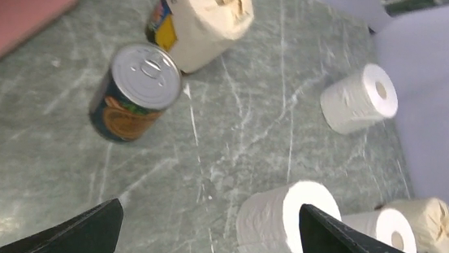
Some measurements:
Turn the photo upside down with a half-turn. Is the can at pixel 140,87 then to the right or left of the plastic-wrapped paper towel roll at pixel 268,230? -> Right.
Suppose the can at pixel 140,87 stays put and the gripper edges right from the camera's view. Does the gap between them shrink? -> No.
